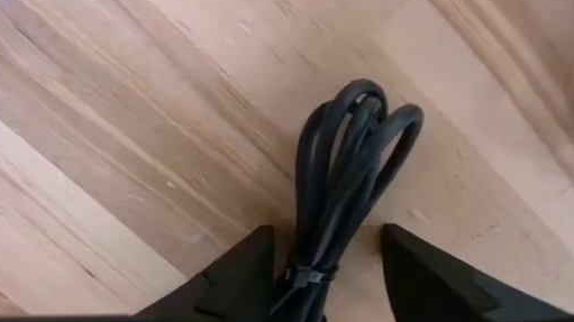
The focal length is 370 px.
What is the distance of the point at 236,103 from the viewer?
9.2cm

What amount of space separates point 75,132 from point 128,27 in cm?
3.0

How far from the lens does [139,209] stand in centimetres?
9.7

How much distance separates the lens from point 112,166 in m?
0.095

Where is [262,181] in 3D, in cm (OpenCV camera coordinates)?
(-0.6, 0.5, 9.6)

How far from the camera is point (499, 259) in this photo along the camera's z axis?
100 mm

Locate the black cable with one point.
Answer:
(345, 187)

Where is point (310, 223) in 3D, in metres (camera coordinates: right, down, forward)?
(0.006, 0.016, 0.091)

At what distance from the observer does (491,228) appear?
3.86 inches

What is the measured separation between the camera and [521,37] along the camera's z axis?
0.290 ft

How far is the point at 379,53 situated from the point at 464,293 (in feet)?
0.188

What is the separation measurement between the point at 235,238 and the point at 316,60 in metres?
0.051

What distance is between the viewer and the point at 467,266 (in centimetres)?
7.4

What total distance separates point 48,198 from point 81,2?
50mm

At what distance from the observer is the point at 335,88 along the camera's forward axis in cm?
9.1
